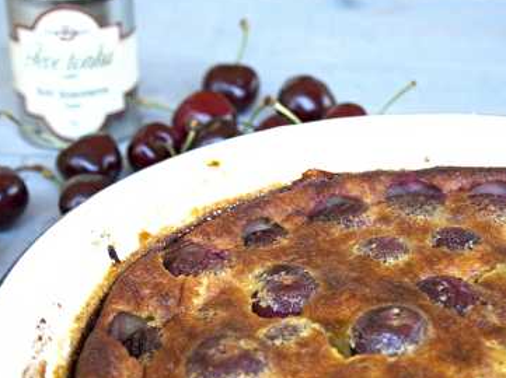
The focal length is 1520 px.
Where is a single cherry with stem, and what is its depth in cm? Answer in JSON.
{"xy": [234, 77], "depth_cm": 64.4}
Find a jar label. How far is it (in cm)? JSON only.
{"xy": [73, 70], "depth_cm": 59.4}
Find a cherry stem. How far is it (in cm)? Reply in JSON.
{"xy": [30, 129], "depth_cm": 62.3}
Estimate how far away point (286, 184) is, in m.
0.515
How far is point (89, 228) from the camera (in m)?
0.473
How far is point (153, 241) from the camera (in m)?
0.490
